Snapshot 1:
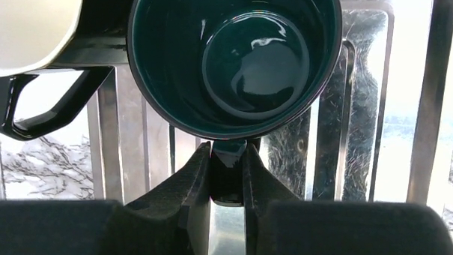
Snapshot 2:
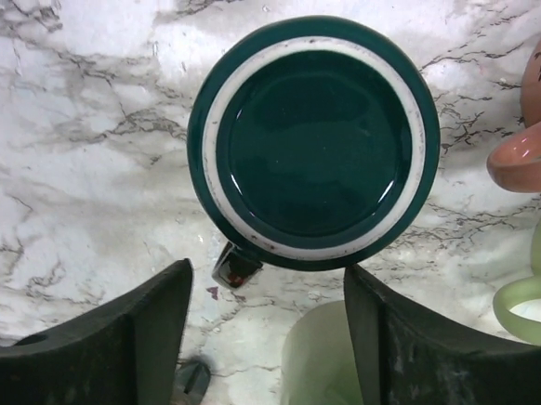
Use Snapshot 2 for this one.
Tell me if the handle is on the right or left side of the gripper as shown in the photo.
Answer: Right.
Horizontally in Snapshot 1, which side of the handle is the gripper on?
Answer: Right.
